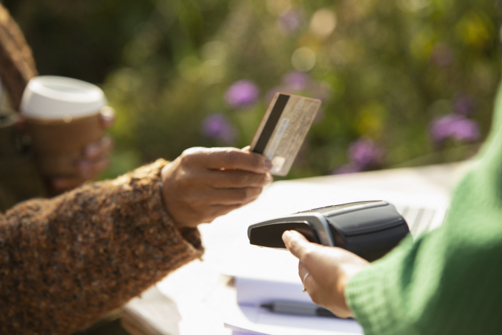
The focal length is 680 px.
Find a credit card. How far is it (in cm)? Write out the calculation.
Location: (284, 130)
Opposite edges: (270, 172), (300, 96)
Apparent size = √((300 − 270)² + (172 − 96)²) = 82 px
True size ≈ 8.3 cm
Distance from the camera = focal length × true size ÷ apparent size = 680 × 8.3 ÷ 82 = 68.8 cm
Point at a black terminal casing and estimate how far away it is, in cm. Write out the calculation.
Location: (339, 227)
Opposite edges: (247, 230), (408, 227)
Apparent size = √((408 − 247)² + (230 − 227)²) = 161 px
True size ≈ 14.0 cm
Distance from the camera = focal length × true size ÷ apparent size = 680 × 14.0 ÷ 161 = 59.1 cm
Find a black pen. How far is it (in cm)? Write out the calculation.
Location: (298, 309)
Opposite edges: (261, 305), (337, 317)
Apparent size = √((337 − 261)² + (317 − 305)²) = 77 px
True size ≈ 8.0 cm
Distance from the camera = focal length × true size ÷ apparent size = 680 × 8.0 ÷ 77 = 70.6 cm
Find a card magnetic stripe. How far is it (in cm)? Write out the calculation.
Location: (271, 123)
Opposite edges: (257, 153), (285, 94)
Apparent size = √((285 − 257)² + (153 − 94)²) = 65 px
True size ≈ 6.5 cm
Distance from the camera = focal length × true size ÷ apparent size = 680 × 6.5 ÷ 65 = 68.0 cm
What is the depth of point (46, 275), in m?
0.755
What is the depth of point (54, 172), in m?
1.019
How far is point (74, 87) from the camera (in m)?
1.030
